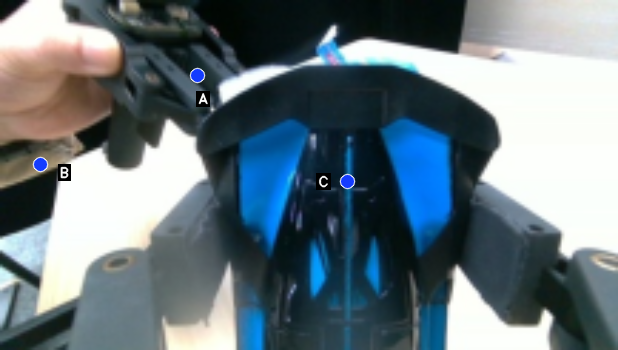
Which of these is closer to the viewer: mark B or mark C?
Mark C
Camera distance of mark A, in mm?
Approx. 180 mm
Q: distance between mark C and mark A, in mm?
Approx. 142 mm
